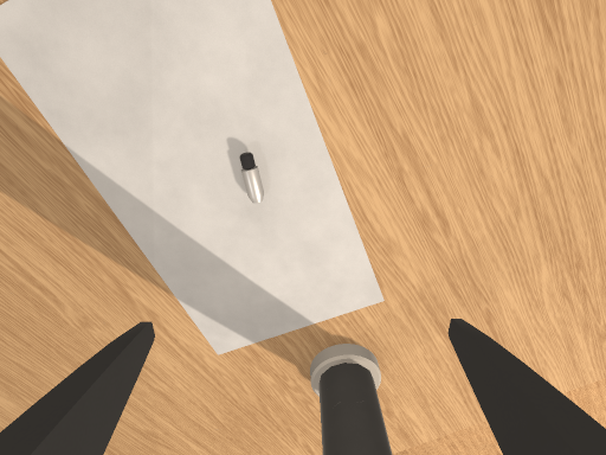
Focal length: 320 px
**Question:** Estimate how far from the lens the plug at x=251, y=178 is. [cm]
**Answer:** 29.4 cm

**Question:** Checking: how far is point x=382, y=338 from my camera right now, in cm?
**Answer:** 40.4 cm

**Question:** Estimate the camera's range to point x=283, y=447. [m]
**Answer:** 0.499 m

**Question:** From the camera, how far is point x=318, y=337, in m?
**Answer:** 0.401 m

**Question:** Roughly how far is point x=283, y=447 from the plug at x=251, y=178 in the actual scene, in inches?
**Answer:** 17.2 in

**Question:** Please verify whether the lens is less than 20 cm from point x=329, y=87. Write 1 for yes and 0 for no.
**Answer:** 0

